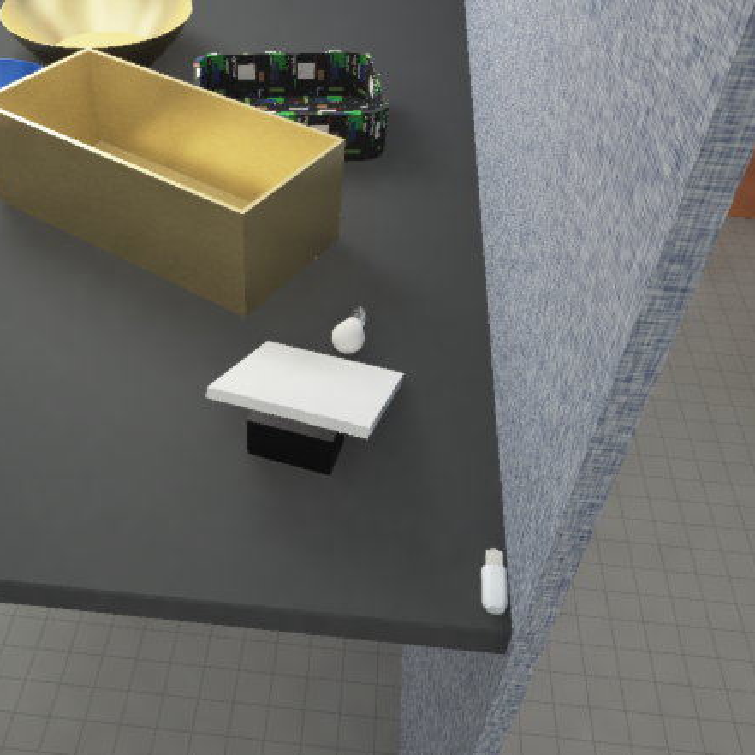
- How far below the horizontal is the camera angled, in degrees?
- 43°
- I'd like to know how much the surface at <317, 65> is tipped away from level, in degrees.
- 90°
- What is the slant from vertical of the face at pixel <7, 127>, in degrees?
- 0°
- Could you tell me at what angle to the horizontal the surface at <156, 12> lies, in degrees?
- 49°
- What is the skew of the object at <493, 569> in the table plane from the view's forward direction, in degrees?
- 1°
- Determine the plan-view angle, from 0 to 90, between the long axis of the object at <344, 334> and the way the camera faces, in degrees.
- 12°
